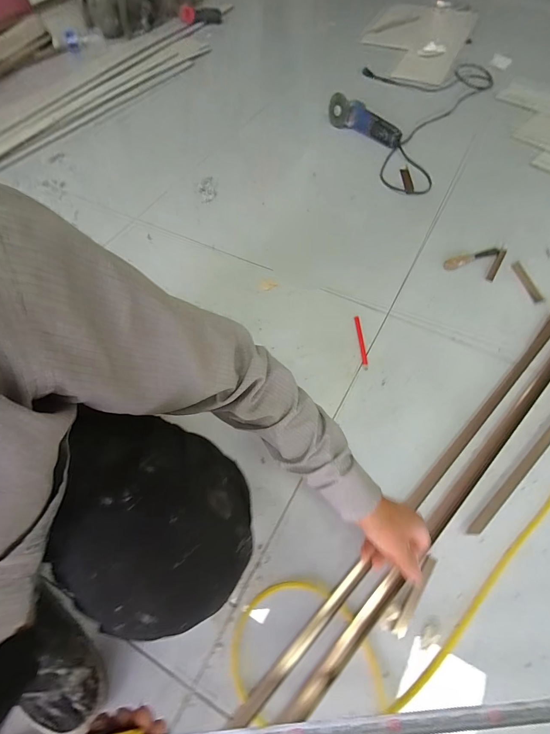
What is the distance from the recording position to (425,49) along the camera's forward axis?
1426 mm

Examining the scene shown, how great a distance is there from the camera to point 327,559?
21.07 inches

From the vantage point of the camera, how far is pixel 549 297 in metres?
0.775

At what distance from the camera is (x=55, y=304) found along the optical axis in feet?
0.600

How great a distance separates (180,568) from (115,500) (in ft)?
0.213

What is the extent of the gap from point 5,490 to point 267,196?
110.8 cm

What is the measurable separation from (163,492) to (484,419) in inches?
25.28

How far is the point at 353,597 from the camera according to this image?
49.5 centimetres

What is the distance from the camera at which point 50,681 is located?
44.5cm

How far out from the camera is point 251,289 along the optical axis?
2.870 ft

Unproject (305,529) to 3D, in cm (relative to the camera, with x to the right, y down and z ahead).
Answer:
(5.9, 29.6, 57.0)

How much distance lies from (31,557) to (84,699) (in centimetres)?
42.4

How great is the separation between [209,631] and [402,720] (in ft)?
1.031

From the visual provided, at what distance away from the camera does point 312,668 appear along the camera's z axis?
452 millimetres

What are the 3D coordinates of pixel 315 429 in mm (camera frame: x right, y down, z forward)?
(52, 78, 388)

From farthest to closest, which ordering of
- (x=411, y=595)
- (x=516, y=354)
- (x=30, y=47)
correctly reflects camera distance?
(x=30, y=47) > (x=516, y=354) > (x=411, y=595)

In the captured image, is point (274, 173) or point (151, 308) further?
point (274, 173)

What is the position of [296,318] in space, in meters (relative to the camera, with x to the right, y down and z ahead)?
(0.059, -0.110, 0.814)

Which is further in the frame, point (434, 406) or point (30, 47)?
point (30, 47)

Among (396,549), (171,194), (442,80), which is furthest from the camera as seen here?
(442,80)

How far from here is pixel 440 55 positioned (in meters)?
1.433

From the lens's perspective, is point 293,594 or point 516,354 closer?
point 293,594

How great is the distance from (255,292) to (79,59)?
1.656 m
